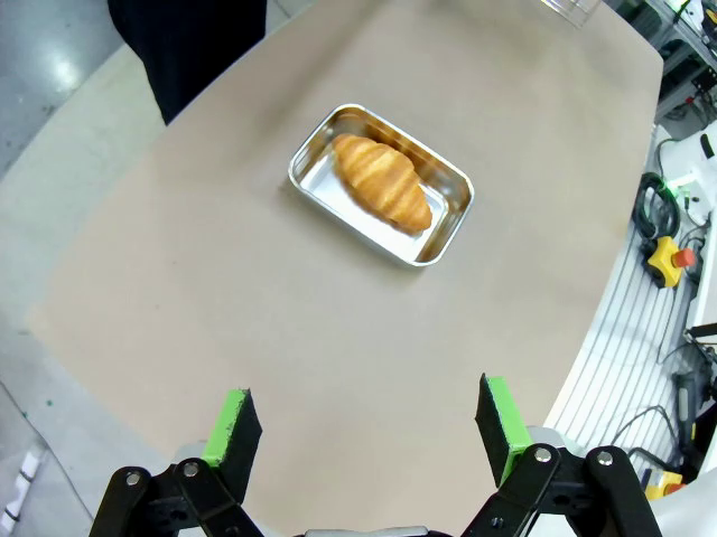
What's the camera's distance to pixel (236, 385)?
16.0 inches, roughly.
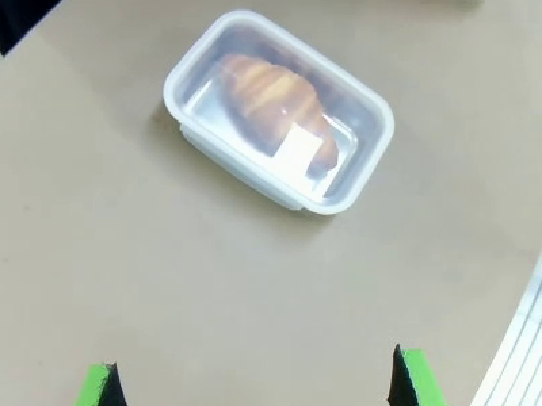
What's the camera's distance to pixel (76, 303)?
15.8 inches, roughly.
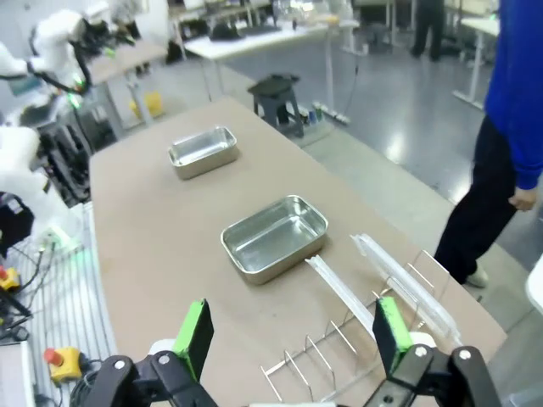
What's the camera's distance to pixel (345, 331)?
18.3 inches, roughly.
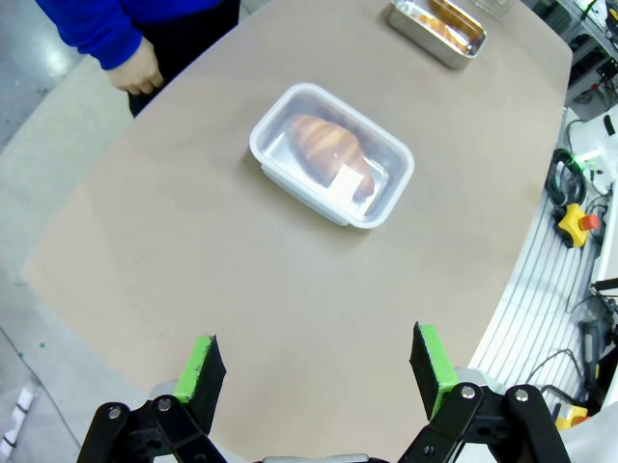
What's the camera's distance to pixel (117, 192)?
16.5 inches, roughly.
